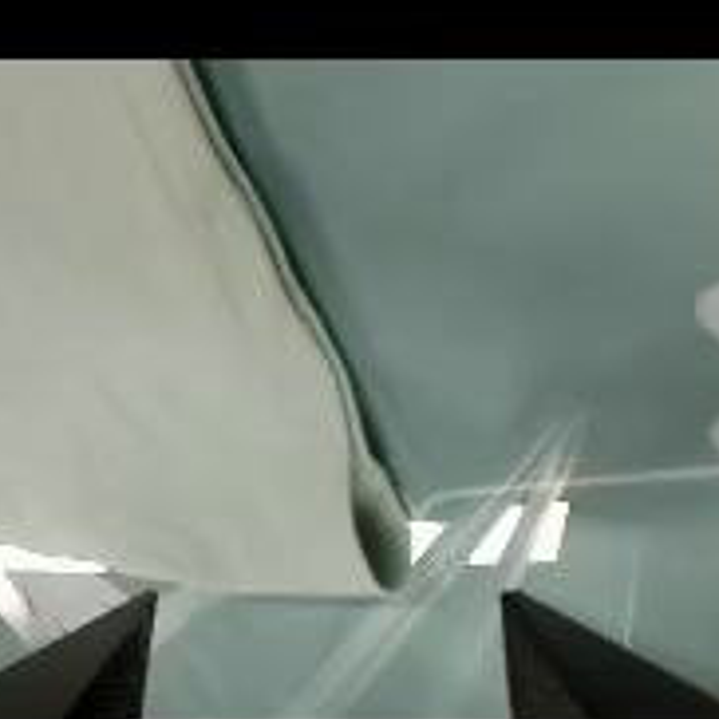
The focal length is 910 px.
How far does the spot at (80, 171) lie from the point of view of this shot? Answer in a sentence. The spot at (80, 171) has a depth from the camera of 0.219 m.
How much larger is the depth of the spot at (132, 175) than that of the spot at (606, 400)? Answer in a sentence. Relative to the spot at (606, 400), the spot at (132, 175) is further back by 0.042 m.
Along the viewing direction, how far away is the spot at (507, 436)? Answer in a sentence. The depth at the spot at (507, 436) is 0.184 m.
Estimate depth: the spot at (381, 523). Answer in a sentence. The range from the camera to the spot at (381, 523) is 0.220 m.
